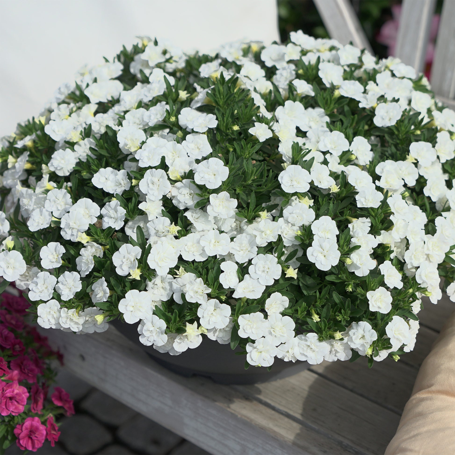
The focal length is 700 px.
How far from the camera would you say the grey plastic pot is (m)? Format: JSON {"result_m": 0.810}
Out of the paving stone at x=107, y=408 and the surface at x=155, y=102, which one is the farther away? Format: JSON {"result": "paving stone at x=107, y=408"}
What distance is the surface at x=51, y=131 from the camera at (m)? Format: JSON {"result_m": 0.837}
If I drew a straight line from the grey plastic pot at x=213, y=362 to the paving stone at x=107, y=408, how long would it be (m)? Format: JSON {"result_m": 0.451}
